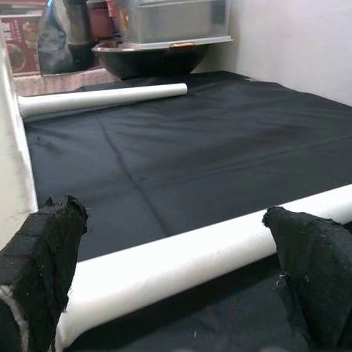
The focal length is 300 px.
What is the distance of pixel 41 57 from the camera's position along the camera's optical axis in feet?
2.885

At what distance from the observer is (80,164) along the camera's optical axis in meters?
0.357

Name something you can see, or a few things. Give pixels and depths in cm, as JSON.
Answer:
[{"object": "leg", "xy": [214, 245], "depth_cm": 18.6}]

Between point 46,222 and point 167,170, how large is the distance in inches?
10.51

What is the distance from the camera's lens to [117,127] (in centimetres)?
46.7

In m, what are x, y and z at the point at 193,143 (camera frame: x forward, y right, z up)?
(0.409, 0.023, 0.044)

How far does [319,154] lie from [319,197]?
15.3 cm

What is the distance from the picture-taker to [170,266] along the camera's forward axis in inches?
6.86

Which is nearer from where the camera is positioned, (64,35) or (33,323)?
(33,323)

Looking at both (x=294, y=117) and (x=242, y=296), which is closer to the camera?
(x=242, y=296)

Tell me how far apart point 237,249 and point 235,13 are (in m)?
0.743

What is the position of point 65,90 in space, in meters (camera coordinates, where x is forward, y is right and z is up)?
(0.919, -0.349, 0.272)

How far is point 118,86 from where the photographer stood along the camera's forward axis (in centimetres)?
70.6

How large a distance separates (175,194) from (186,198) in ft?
0.048

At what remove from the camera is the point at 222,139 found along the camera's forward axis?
16.66 inches

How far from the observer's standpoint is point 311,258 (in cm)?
7.9

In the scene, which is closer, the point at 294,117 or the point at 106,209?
the point at 106,209

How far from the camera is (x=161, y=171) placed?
34.2 centimetres
